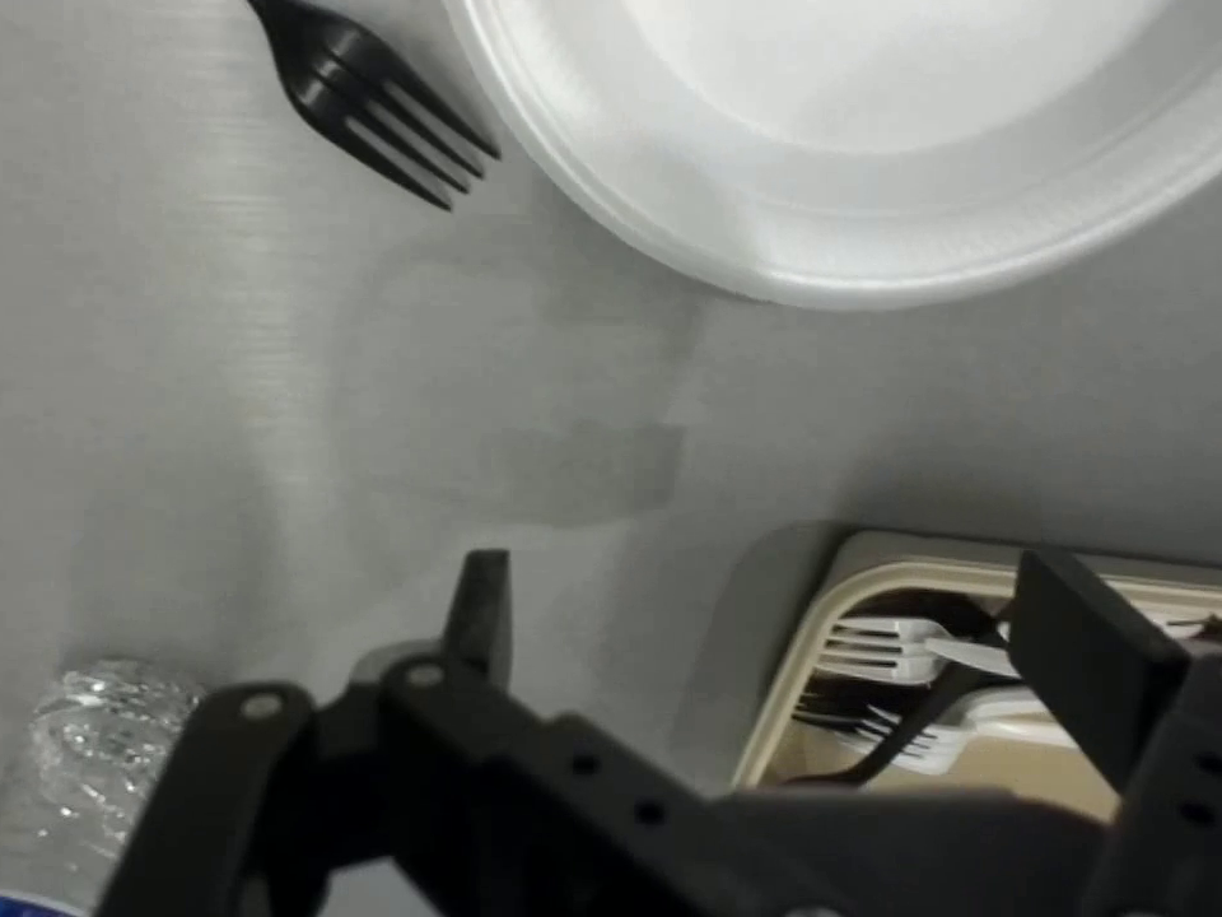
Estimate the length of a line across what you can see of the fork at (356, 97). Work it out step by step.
Real size ~ 2.8 cm
Edge pixels: (322, 135), (397, 55)
Apparent size = sqrt((397 - 322)**2 + (135 - 55)**2) = 110 px
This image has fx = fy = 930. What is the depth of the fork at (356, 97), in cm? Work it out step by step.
Distance = focal length * real size / apparent size = 930 * 2.8 / 110 = 23.7 cm
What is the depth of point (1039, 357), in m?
0.295
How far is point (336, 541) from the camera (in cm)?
33.4
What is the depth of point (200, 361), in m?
0.288
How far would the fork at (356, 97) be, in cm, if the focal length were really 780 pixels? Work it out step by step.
Distance = focal length * real size / apparent size = 780 * 2.8 / 110 = 19.9 cm
